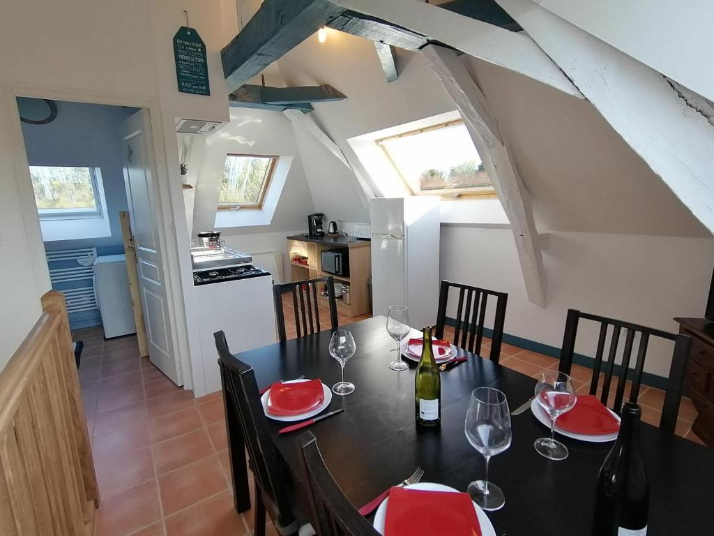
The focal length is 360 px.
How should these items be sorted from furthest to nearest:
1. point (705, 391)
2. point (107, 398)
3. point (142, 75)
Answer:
point (107, 398), point (142, 75), point (705, 391)

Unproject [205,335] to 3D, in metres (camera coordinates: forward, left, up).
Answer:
(2.68, 1.13, -0.50)

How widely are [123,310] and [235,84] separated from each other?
8.94ft

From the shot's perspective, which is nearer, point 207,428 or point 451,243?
point 207,428

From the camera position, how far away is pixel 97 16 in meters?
2.12

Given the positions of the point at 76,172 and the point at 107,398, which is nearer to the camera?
the point at 107,398

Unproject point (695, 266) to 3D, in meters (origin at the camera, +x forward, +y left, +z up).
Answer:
(2.40, -2.26, 0.01)

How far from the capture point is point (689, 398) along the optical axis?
2.50 metres

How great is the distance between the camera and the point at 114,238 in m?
4.30

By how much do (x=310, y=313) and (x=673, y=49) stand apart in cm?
181

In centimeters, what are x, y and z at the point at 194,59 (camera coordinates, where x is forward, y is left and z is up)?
(244, 110, 141)

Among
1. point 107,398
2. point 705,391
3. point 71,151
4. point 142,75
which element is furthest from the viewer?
point 71,151

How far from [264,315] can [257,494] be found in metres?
1.70

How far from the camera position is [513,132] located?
2535mm

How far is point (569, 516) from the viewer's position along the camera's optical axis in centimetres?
79

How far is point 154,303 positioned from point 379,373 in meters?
2.26

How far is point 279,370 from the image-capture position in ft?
4.86

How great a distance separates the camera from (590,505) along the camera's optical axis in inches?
32.2

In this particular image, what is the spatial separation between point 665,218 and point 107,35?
3.70 m

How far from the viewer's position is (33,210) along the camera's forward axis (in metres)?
2.10

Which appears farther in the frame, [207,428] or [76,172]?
[76,172]

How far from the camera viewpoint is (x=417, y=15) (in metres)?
1.57

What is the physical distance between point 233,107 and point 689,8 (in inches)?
148
